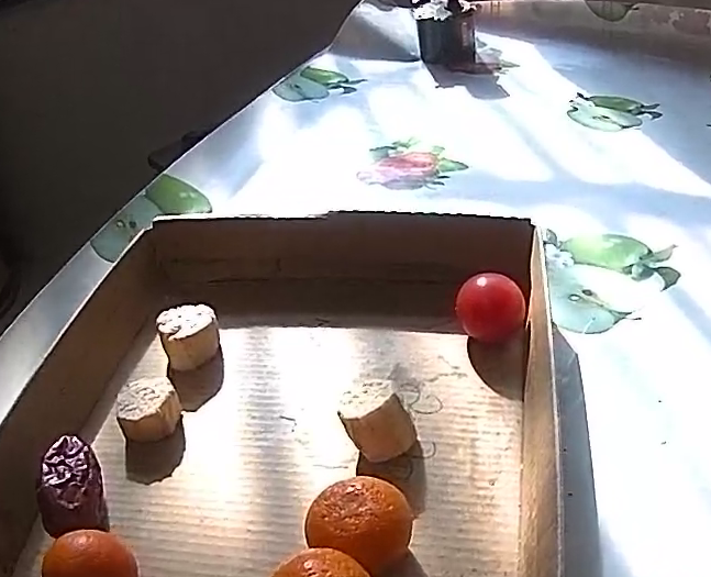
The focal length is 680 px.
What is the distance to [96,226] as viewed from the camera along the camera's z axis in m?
1.91

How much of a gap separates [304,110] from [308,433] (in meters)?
0.37

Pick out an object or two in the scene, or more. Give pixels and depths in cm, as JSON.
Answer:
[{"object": "cardboard tray", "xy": [539, 569], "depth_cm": 17.8}]

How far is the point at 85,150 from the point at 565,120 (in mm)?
1566

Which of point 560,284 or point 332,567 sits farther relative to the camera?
point 560,284

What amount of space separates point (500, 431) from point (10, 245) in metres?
2.14

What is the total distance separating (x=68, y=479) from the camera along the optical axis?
229mm

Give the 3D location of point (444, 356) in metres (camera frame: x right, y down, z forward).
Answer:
(0.039, 0.029, 0.290)

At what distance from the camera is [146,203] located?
0.41m

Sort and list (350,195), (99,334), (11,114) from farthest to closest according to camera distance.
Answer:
(11,114) → (350,195) → (99,334)

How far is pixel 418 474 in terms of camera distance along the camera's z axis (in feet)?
0.78

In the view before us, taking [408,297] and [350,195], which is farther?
[350,195]

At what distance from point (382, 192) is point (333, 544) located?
0.907 feet

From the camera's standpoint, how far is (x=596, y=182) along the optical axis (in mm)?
416

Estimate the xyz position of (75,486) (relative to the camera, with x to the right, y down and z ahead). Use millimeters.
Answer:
(-106, 67, 228)

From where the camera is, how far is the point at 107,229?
15.10 inches

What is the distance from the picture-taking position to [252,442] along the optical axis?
261mm

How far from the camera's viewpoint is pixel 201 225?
1.144 feet
